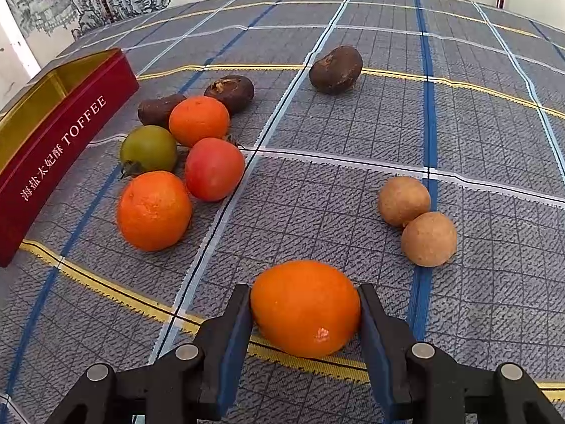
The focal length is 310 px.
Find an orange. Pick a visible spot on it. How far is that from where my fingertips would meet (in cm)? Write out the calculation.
Where the fingertips would meet: pixel (305, 298), depth ≈ 12.9 cm
Orange: pixel (306, 304), depth ≈ 9.7 cm
Ahead = object depth - fingertip depth = 9.7 - 12.9 = -3.2 cm
Right of the fingertips ≈ 0.0 cm
Down from the fingertips ≈ -0.7 cm
Total distance = √(ahead² + right² + down²) = √((-3.2)² + 0.0² + (-0.7)²) = 3.3 cm
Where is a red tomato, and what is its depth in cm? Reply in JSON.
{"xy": [214, 164], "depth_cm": 14.8}
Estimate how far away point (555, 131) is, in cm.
17.3
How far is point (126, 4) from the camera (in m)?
0.589
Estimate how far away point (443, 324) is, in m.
0.113
